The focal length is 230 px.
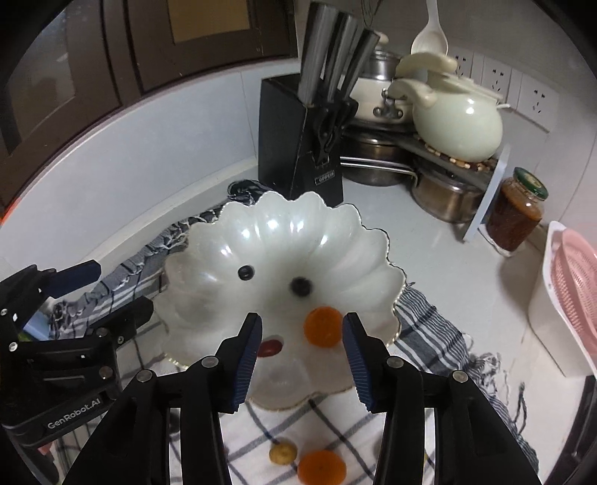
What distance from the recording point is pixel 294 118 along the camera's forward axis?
9.99 inches

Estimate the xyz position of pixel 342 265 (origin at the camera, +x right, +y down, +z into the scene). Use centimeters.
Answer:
(5.4, 1.1, 30.6)

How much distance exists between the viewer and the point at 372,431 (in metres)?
0.184

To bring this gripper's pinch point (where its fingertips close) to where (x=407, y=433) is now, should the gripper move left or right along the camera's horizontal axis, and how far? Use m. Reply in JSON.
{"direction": "right", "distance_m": 0.028}

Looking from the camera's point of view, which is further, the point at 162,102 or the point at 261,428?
the point at 162,102

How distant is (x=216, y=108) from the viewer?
328 millimetres

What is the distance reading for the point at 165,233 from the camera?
1.241 ft

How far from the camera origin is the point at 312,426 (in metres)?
0.194

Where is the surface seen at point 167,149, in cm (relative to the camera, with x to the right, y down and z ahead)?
(-23.3, -18.7, 31.8)

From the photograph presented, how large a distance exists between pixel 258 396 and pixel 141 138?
1.316ft

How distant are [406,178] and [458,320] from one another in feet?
1.067

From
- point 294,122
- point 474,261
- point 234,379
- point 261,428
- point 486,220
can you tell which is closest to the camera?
point 234,379

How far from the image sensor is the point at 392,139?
1.086 feet

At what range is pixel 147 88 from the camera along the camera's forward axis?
25.8cm

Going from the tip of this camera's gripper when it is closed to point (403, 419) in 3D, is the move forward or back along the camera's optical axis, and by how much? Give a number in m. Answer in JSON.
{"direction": "back", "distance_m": 0.080}

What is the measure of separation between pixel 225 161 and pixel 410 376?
1.504 feet

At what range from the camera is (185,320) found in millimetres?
242

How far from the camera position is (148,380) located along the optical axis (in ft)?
0.198

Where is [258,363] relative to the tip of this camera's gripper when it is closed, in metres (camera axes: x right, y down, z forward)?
(-0.050, 0.082, 0.103)

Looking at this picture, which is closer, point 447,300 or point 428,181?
point 447,300

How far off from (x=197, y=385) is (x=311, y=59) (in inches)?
10.92

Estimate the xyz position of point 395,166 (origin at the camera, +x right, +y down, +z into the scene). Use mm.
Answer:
(173, -167, 379)

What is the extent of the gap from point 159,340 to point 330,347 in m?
0.233

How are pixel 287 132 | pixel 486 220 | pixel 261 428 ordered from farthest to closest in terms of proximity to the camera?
pixel 486 220 > pixel 287 132 > pixel 261 428

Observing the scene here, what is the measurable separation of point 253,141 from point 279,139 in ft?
0.491

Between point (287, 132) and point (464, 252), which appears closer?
point (287, 132)

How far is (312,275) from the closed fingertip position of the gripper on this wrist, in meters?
0.180
